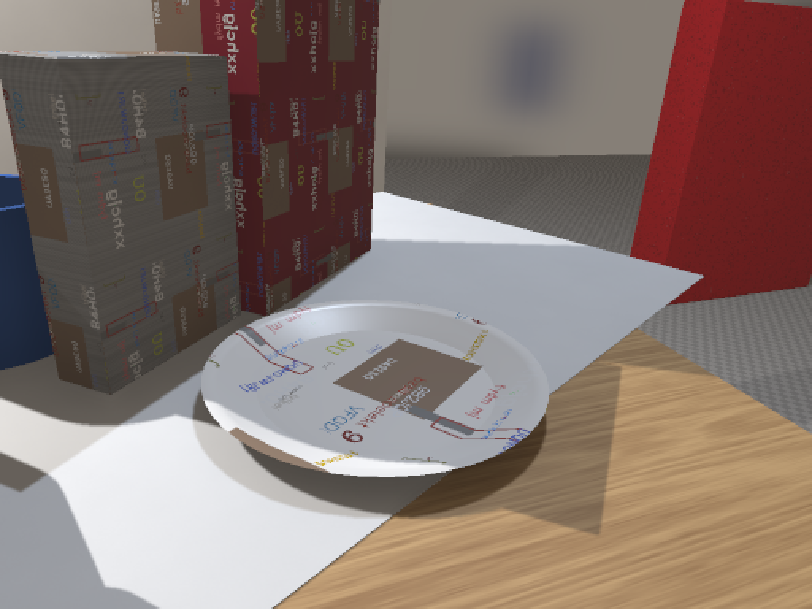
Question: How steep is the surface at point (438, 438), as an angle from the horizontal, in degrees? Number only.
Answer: 1

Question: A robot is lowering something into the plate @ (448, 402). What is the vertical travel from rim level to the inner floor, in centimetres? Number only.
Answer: 1

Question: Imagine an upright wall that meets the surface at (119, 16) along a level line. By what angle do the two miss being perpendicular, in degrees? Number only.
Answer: 90

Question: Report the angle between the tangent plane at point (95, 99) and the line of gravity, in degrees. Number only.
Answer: 0

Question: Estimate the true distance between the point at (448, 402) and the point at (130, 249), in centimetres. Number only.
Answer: 16

